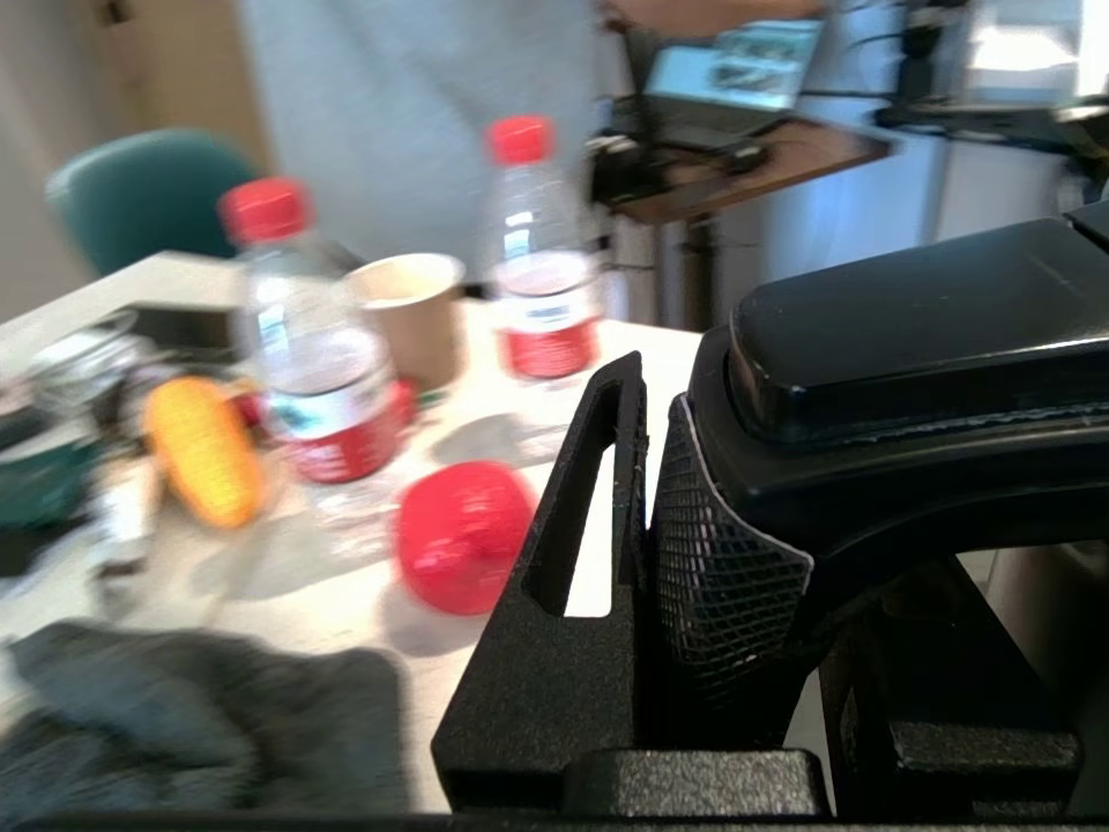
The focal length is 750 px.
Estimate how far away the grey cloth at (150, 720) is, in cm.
30.8
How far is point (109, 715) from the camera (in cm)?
31.3
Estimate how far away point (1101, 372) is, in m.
0.064
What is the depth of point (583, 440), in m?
0.118
